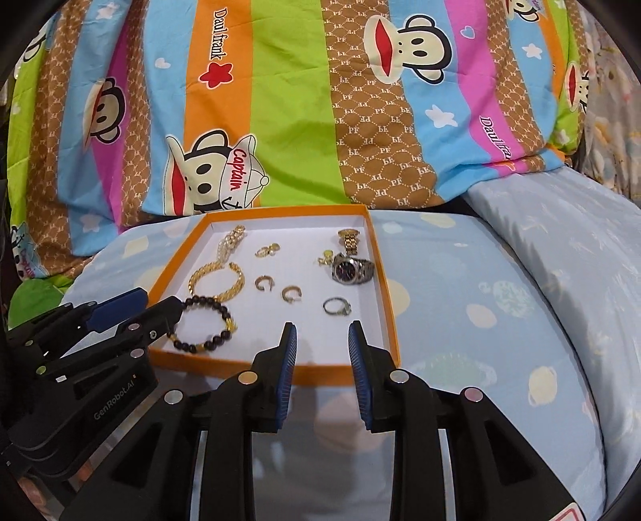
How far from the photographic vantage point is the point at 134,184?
1.338 feet

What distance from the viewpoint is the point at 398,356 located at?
137mm

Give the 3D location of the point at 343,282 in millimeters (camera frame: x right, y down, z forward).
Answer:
(20, 12, 229)

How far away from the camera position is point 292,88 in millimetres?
359

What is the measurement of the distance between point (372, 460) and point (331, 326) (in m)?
0.11

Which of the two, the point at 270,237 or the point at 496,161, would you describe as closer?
the point at 270,237

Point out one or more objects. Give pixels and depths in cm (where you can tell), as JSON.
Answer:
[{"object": "silver ring", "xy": [337, 307]}, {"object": "orange-rimmed white tray", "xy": [386, 309], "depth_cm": 17.7}, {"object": "gold chain bangle", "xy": [218, 283]}, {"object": "silver watch", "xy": [353, 273], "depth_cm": 22.4}, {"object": "blue spotted pillow", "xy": [481, 321], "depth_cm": 18.1}, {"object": "black bead bracelet", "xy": [204, 323]}]

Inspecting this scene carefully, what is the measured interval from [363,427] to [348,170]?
362 mm

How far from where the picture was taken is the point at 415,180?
0.34 metres

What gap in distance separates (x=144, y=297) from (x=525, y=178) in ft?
1.96

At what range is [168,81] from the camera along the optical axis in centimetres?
31.4

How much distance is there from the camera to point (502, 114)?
1.200 ft

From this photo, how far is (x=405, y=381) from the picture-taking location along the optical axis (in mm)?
73

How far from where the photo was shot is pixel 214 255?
27.6cm

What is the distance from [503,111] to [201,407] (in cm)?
67.9

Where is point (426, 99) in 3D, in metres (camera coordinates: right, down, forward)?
(0.202, -0.329, 0.366)

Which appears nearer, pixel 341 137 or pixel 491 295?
pixel 491 295

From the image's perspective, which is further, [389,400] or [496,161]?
[496,161]
